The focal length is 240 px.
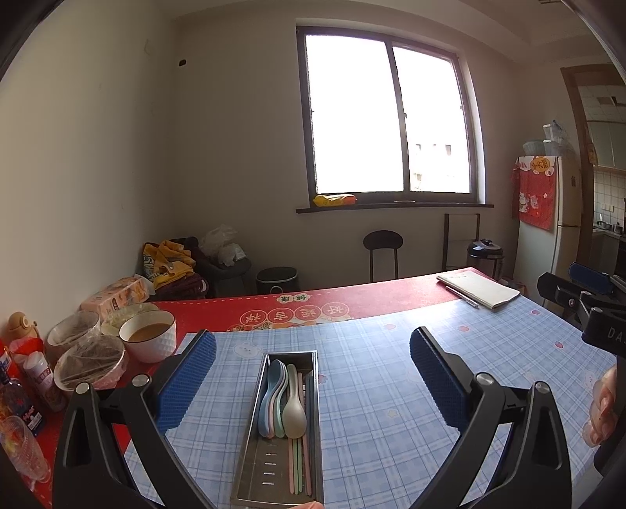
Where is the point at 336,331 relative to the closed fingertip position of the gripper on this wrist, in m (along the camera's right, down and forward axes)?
(0.057, 0.126, 0.399)

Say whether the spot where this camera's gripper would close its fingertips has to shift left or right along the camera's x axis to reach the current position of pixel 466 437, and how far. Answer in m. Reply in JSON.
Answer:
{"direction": "right", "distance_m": 0.040}

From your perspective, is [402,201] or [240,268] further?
[402,201]

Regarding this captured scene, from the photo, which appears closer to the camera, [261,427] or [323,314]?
[261,427]

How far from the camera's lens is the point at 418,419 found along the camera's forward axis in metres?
0.270

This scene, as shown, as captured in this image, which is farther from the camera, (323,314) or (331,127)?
(331,127)

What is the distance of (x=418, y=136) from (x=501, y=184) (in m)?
0.839

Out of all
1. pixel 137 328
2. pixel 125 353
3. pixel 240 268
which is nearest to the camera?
pixel 125 353

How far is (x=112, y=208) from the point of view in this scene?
709 millimetres

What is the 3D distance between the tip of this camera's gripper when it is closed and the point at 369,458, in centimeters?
24.7

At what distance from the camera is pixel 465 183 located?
5.281 feet

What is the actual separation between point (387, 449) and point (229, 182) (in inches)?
55.67

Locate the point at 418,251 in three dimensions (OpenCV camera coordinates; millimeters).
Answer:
(738, -59, 1539)

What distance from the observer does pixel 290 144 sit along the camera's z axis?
1302 millimetres

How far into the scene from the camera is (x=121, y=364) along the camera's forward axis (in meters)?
0.318

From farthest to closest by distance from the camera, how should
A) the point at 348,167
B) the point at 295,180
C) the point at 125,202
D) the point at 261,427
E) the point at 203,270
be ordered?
the point at 348,167 → the point at 295,180 → the point at 203,270 → the point at 125,202 → the point at 261,427

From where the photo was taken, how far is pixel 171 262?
91.2 cm

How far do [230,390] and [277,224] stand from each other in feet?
3.711

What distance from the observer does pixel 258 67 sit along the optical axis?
1.133m

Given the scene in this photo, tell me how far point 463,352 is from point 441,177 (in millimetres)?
1602

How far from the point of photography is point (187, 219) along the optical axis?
4.345 ft

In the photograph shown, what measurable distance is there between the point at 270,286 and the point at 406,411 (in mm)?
1033

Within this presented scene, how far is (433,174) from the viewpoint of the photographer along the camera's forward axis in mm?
1564

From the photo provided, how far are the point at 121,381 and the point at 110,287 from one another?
447mm

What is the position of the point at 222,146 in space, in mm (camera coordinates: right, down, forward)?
(-528, -678, 1253)

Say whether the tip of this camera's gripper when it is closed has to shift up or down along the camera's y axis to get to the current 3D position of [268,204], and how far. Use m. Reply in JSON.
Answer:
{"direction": "up", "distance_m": 0.364}

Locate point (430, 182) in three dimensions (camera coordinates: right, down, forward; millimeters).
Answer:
(891, -584, 1576)
